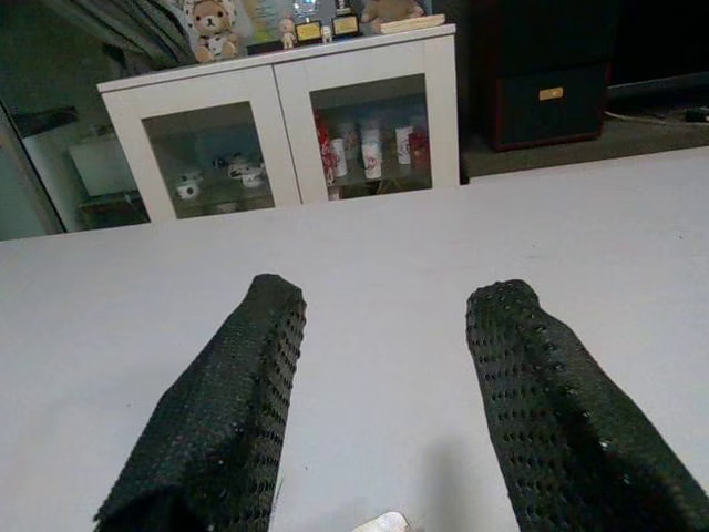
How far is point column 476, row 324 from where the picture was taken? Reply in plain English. It's about 100 mm away.
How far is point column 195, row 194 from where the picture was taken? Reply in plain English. It's about 1050 mm away.
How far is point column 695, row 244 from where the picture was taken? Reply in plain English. It's about 366 mm away.
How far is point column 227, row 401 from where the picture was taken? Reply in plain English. It's about 62 mm away.
